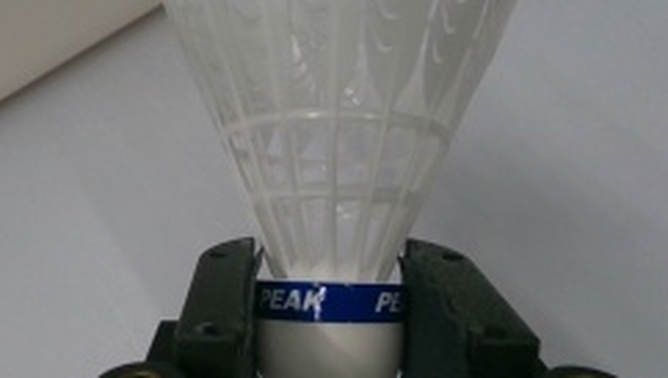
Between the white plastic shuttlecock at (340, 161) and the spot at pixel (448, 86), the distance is two centimetres.
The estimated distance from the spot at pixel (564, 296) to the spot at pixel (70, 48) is eighteen centimetres.
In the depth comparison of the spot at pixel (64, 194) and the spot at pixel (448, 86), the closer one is the spot at pixel (448, 86).
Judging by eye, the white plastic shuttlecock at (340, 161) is nine centimetres from the camera.
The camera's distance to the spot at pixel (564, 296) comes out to eighteen centimetres.
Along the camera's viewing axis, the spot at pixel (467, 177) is nineteen centimetres out.
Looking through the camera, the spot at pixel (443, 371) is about eight centimetres away.
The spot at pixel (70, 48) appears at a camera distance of twenty-one centimetres.
